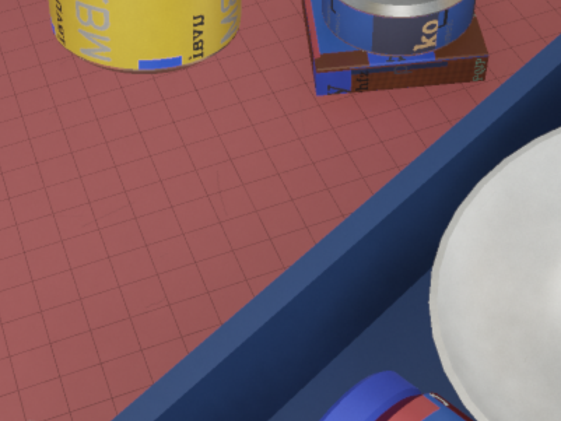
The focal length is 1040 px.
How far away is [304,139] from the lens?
0.564 metres

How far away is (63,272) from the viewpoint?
1.671 feet

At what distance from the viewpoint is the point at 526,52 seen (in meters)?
0.602

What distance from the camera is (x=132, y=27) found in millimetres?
366

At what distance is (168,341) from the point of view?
481 millimetres

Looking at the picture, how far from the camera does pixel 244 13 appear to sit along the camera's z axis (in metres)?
0.635

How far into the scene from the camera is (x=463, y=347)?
409 millimetres

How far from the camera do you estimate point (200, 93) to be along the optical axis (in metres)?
0.590
